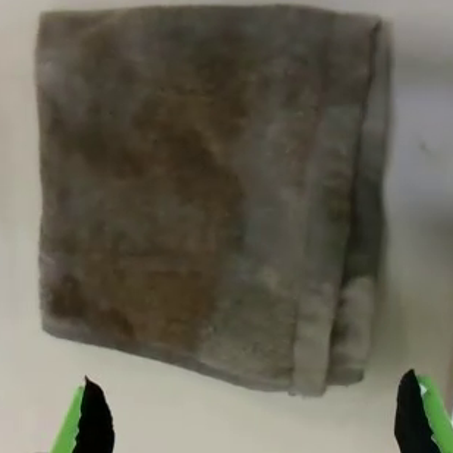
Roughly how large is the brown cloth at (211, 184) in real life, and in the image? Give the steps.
Actual size ≈ 16.0 cm
Opposite edges: (211, 8), (211, 374)
Apparent size = 374 - 8 = 366 px
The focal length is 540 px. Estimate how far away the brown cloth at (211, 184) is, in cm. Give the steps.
Distance = focal length · actual size / apparent size = 540 · 16.0 / 366 = 23.6 cm
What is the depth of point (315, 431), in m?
0.24
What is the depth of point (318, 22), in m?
0.19
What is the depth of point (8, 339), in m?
0.30
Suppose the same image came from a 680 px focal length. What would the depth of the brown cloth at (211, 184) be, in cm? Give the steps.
Distance = focal length · actual size / apparent size = 680 · 16.0 / 366 = 29.7 cm
